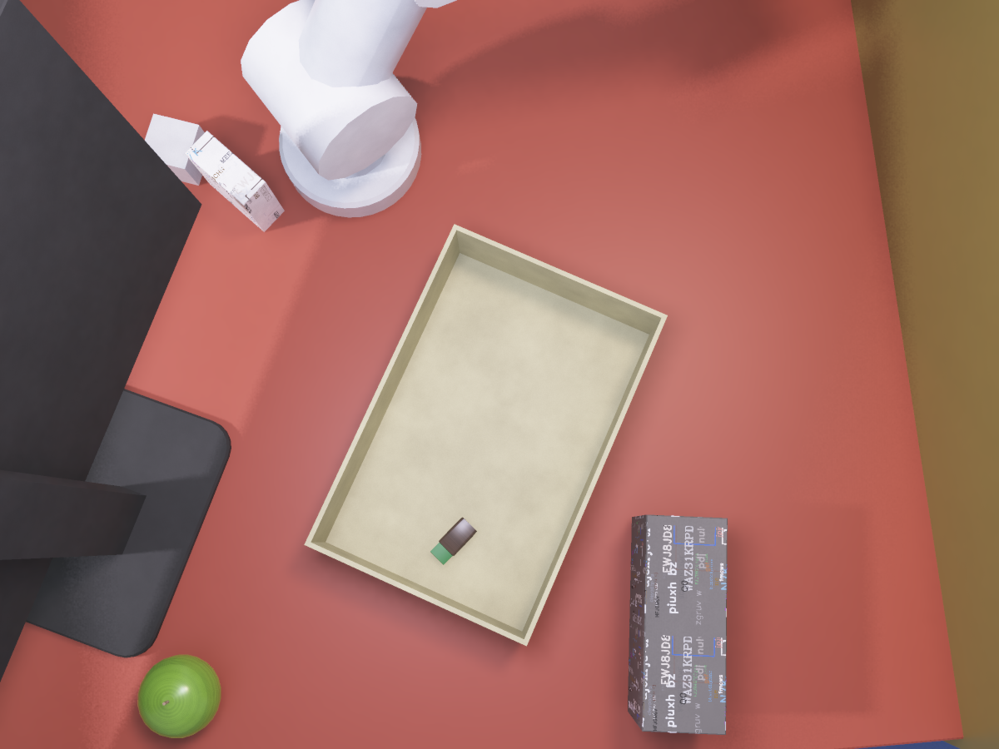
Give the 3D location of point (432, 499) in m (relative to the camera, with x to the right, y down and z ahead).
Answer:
(-0.060, 0.113, 0.914)

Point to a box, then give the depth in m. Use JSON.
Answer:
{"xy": [678, 624], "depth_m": 0.806}

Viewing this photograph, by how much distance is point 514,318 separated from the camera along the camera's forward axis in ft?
3.084

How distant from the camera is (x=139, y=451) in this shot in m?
0.914

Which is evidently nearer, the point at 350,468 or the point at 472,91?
the point at 350,468

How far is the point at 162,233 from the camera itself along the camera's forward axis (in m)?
0.815

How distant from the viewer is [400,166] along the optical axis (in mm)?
930

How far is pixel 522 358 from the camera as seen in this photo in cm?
93.4

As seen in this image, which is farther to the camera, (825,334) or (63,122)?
(825,334)

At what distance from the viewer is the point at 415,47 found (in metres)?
0.986

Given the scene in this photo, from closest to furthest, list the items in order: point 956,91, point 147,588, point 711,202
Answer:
point 956,91 → point 147,588 → point 711,202

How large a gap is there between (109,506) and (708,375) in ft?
1.750

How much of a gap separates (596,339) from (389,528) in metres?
0.255

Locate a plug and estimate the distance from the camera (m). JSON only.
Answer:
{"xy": [453, 541], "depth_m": 0.900}

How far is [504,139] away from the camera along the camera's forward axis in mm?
971

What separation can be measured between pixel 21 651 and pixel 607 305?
1.973 feet

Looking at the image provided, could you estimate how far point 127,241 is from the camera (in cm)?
76.0

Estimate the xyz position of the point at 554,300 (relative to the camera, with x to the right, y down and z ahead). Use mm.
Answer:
(51, -68, 943)

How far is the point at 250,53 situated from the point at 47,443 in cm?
33.8
